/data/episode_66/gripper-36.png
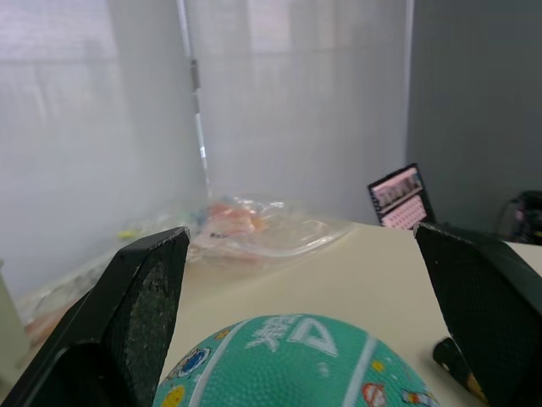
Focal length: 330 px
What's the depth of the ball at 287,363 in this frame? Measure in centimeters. 14.2 centimetres
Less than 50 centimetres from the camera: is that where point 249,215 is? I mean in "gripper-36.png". No
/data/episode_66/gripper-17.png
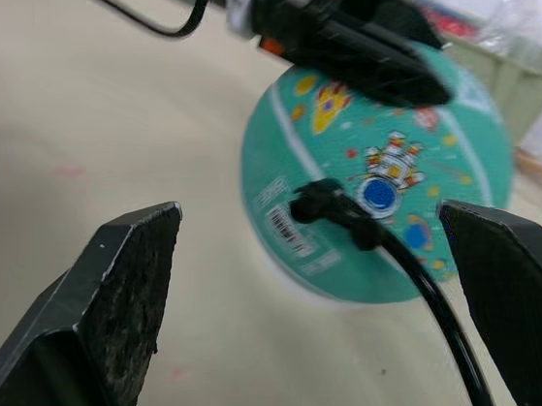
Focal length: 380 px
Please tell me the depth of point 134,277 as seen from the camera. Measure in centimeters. 7.1 centimetres
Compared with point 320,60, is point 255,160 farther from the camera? Yes
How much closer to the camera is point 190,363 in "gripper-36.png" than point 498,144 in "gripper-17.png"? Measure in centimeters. 5.3 centimetres
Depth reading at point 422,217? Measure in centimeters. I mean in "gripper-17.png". 19.0 centimetres
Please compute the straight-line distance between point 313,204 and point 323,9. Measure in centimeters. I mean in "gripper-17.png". 8.9 centimetres
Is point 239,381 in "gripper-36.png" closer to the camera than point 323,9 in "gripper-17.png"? Yes
